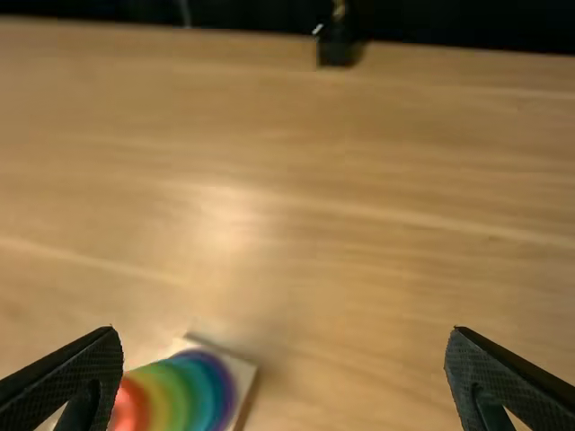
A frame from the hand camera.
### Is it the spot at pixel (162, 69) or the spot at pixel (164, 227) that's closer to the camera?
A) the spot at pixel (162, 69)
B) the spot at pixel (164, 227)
B

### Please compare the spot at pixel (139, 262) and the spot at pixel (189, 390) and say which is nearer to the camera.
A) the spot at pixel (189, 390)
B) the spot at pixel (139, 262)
A

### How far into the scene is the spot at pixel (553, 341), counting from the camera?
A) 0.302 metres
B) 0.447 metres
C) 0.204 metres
A

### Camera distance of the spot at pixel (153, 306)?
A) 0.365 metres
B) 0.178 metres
A

